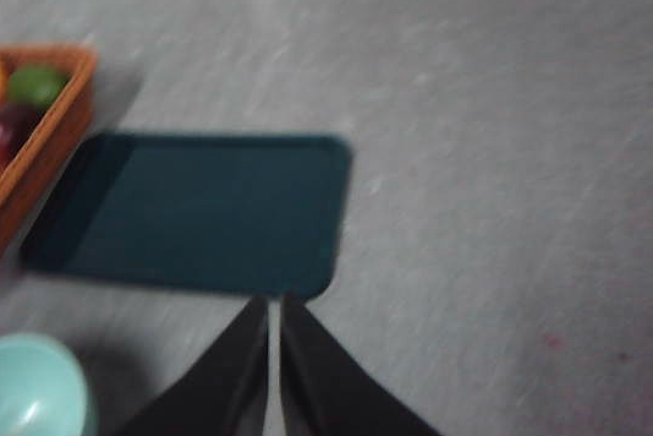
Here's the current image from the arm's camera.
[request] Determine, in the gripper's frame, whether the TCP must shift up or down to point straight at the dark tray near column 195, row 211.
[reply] down
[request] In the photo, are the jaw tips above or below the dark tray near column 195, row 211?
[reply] below
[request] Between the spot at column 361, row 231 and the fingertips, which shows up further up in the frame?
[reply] the spot at column 361, row 231
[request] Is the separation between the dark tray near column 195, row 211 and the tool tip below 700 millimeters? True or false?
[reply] true
